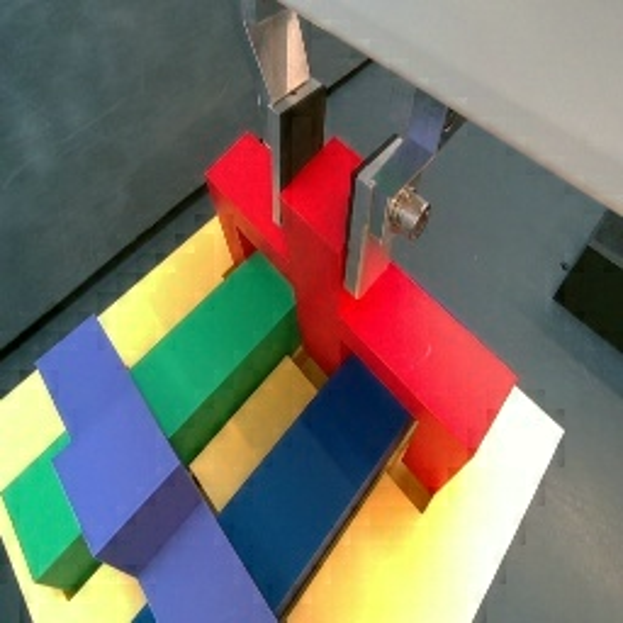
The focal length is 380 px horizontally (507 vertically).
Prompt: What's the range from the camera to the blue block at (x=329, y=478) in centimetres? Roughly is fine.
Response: 16 cm.

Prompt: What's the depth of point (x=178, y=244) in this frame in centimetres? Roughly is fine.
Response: 33 cm.

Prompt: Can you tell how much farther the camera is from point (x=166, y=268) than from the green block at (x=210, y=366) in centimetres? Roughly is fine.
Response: 6 cm.

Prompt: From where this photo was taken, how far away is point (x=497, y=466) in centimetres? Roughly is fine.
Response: 19 cm.

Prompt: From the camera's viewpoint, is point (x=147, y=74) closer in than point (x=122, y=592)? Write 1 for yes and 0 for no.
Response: 0

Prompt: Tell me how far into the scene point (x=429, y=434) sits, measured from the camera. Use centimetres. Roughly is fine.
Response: 15 cm.

